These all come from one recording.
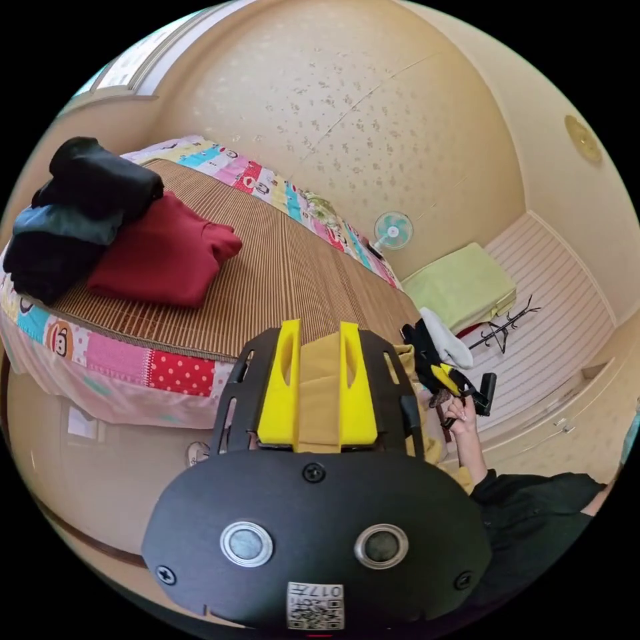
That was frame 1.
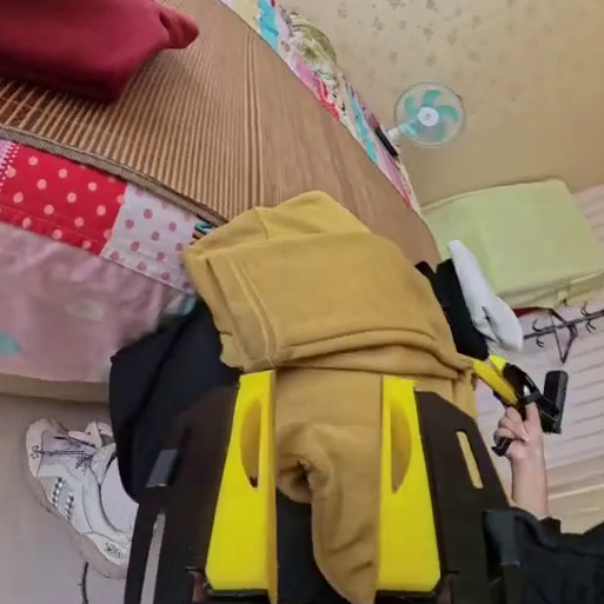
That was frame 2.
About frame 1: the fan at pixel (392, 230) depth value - 61 inches
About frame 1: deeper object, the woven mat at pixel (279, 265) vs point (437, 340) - point (437, 340)
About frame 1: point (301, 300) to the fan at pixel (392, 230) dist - 58 inches
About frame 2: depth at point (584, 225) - 79 inches
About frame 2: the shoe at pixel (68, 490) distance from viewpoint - 15 inches
